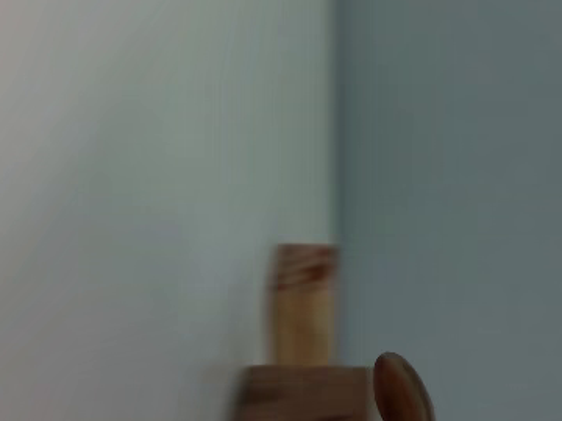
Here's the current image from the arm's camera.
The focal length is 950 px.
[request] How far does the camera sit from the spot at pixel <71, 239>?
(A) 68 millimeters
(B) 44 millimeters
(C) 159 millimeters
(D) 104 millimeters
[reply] (D) 104 millimeters
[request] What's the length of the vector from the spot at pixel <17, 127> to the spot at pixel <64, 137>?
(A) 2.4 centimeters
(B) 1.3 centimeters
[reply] (B) 1.3 centimeters
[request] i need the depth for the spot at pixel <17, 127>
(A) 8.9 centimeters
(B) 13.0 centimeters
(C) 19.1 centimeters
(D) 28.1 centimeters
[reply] (A) 8.9 centimeters
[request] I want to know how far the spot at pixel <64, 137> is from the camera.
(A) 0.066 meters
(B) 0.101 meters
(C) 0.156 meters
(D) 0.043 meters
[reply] (B) 0.101 meters
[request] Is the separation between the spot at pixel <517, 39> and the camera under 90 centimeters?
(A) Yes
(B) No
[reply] (A) Yes
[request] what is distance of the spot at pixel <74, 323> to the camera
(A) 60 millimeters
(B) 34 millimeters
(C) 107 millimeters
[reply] (C) 107 millimeters
